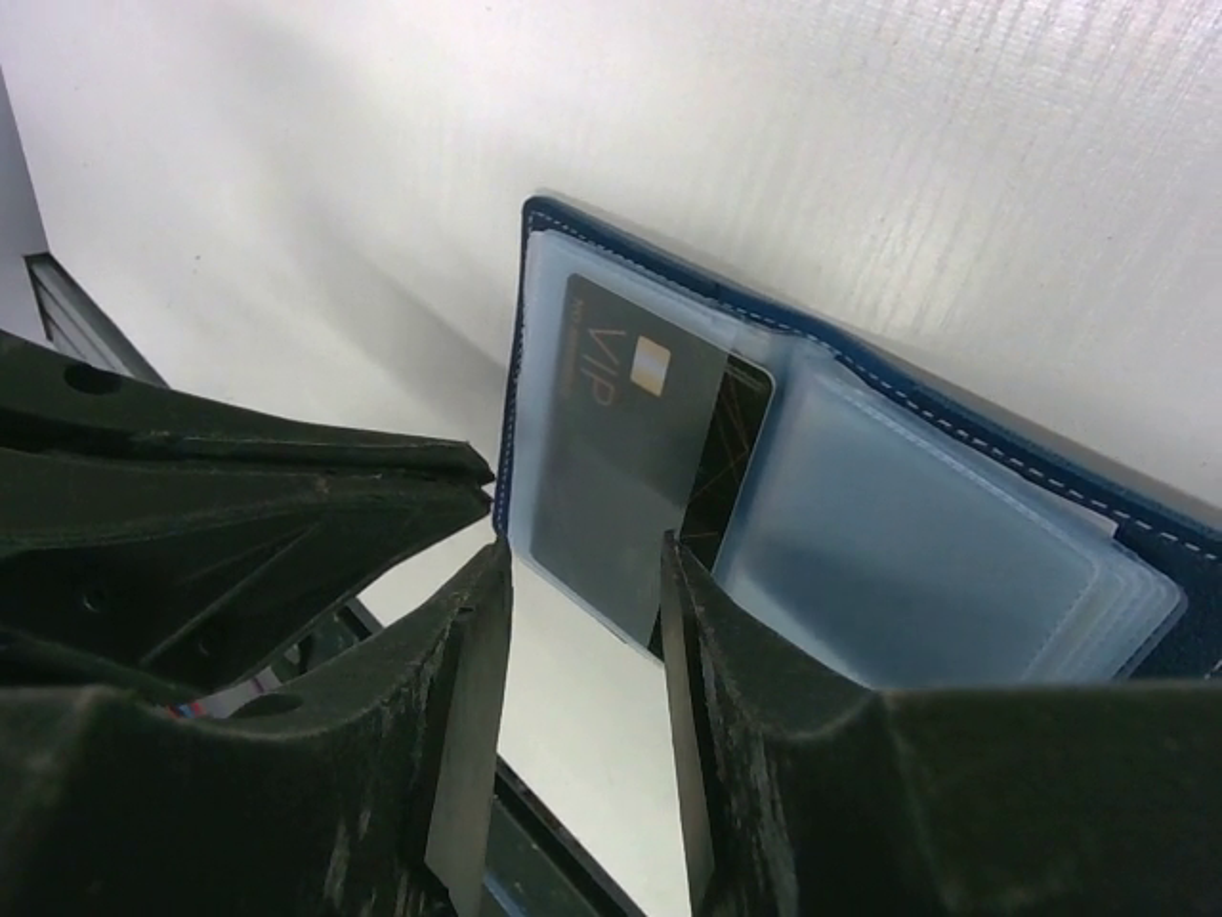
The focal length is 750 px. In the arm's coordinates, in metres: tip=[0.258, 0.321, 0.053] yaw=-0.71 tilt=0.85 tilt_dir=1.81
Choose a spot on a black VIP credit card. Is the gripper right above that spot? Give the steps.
Black VIP credit card: pixel (655, 409)
Spot straight below the gripper: (672, 513)
Gap right in the image ~ -0.004 m
Gap up in the image ~ 0.023 m
Image right, in the arm's axes = (cos(yaw), sin(yaw)) = (cos(-0.71), sin(-0.71)) = (0.758, -0.652)
Image up, in the arm's axes = (-sin(yaw), cos(yaw)) = (0.652, 0.758)
Move = gap right * image right + gap up * image up = -0.004 * (0.758, -0.652) + 0.023 * (0.652, 0.758) = (0.012, 0.020) m
Target = tip + move = (0.258, 0.321) + (0.012, 0.020) = (0.270, 0.341) m
Distance to move = sqrt(0.012**2 + 0.020**2) = 0.023 m
Lined up (within 0.02 m)? 0.023 >= 0.02, so no
